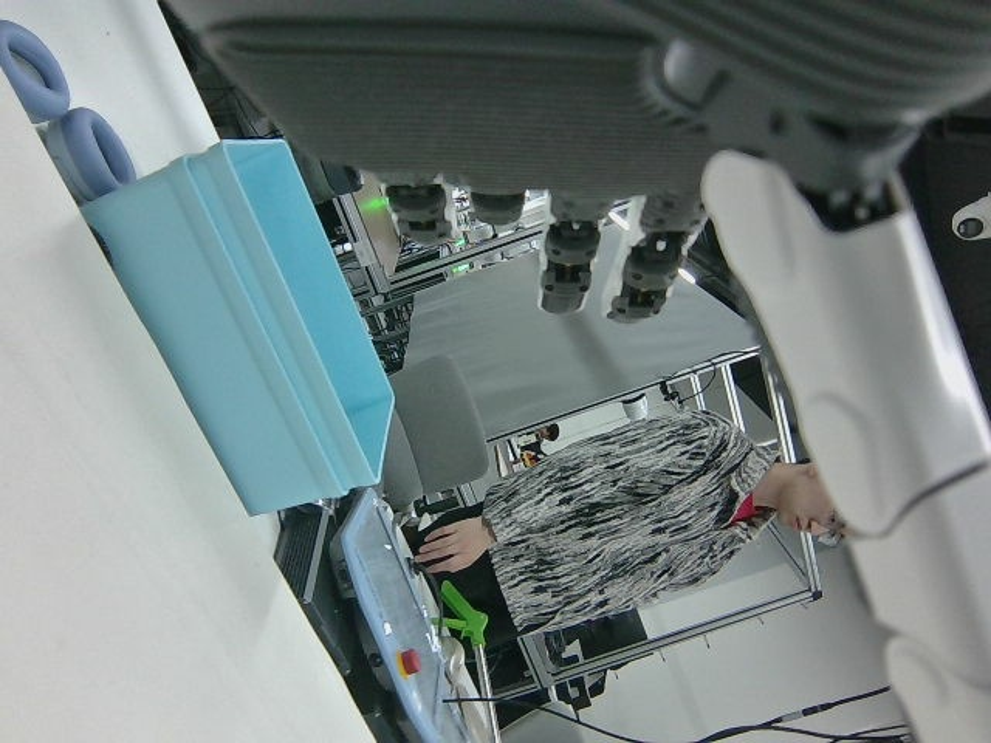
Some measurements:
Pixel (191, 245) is 61 mm above the table.
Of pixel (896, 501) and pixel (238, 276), pixel (238, 276) is lower.
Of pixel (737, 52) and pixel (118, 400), pixel (737, 52) is higher.
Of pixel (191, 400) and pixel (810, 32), pixel (810, 32) is higher.
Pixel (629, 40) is 320 mm above the table.
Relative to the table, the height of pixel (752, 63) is 328 mm.
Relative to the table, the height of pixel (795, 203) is 333 mm.
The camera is 303 mm above the table.
